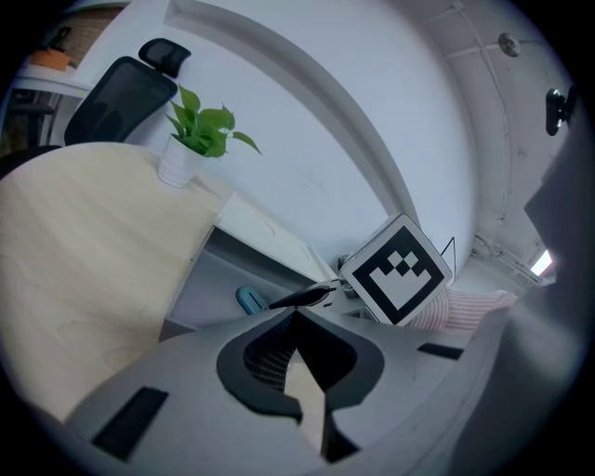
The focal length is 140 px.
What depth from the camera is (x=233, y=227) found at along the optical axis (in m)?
0.18

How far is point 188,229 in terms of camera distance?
0.713ft

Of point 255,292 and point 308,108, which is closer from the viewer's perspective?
point 255,292

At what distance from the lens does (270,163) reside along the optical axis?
711mm

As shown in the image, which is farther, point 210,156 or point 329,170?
point 329,170

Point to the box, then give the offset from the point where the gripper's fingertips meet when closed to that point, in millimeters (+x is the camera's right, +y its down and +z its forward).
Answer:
[195,288], offset (-126, 9, 29)

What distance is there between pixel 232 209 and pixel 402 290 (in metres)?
0.24

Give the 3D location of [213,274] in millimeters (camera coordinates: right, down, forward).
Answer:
(-115, 55, 175)

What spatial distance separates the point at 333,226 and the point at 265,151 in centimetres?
64.7

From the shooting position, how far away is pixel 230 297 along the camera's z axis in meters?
0.17

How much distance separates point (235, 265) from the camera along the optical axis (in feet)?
0.72

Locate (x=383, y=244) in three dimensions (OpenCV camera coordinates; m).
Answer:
(0.058, 0.006, 0.085)

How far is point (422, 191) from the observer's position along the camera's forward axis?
2.759 feet

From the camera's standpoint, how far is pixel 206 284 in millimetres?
156

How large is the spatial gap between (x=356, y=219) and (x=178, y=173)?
103.0 centimetres

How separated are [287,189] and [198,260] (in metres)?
0.70

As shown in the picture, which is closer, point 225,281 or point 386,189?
point 225,281

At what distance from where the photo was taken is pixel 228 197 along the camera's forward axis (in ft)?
1.64
